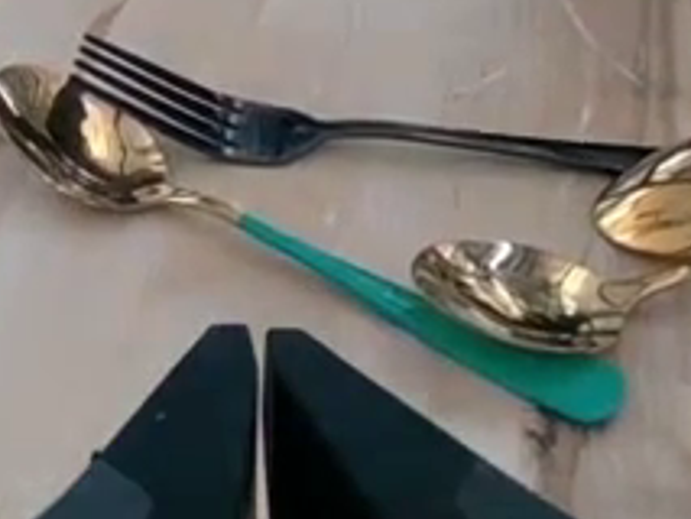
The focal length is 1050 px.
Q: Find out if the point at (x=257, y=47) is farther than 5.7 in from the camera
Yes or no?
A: Yes.
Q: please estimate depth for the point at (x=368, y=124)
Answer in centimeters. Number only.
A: 29.7
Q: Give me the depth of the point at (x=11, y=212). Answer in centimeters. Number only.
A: 26.7
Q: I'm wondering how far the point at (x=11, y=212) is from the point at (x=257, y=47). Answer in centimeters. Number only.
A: 9.7
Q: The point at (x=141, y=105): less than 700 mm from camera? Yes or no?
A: Yes.
